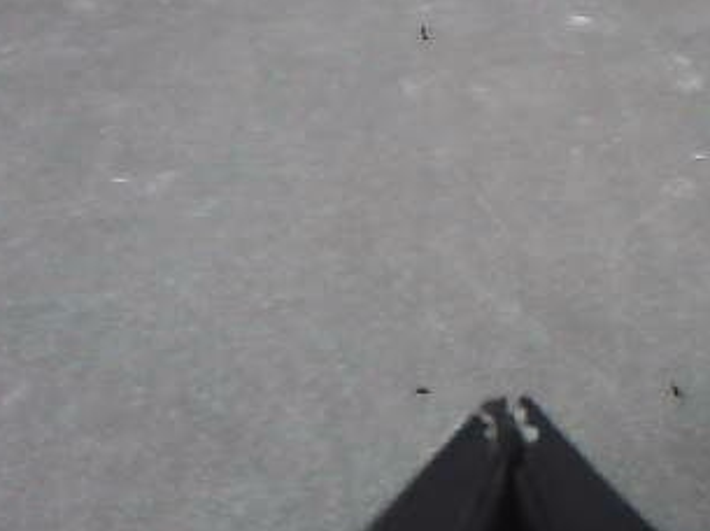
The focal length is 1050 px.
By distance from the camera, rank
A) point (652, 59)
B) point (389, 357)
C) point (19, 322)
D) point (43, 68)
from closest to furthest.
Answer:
point (389, 357) < point (19, 322) < point (652, 59) < point (43, 68)

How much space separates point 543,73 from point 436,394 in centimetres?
20.9

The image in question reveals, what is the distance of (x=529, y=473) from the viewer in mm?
107

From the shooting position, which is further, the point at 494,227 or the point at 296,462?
the point at 494,227

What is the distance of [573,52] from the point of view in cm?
47.9

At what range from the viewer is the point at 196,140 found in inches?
17.14

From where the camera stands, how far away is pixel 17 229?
15.45 inches

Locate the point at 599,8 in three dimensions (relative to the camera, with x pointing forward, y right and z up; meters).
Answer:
(0.517, 0.122, 0.130)

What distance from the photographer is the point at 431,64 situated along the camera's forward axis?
479mm

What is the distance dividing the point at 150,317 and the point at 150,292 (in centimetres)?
1.3

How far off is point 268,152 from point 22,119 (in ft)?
0.360

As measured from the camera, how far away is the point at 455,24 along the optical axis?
51.1cm

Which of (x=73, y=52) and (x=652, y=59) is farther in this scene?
(x=73, y=52)

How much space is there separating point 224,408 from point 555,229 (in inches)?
5.16

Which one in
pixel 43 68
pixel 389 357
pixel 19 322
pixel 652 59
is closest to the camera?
pixel 389 357

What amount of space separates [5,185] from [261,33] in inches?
6.02

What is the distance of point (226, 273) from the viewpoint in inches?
14.22

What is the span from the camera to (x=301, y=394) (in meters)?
0.311

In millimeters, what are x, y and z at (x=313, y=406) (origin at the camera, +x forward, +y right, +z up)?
(307, -11, -40)

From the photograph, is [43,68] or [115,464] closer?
[115,464]

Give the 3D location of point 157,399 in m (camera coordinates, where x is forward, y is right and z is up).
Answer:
(0.316, -0.055, -0.038)

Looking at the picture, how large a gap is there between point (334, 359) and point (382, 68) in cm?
19.6

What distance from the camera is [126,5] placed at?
55.4 centimetres
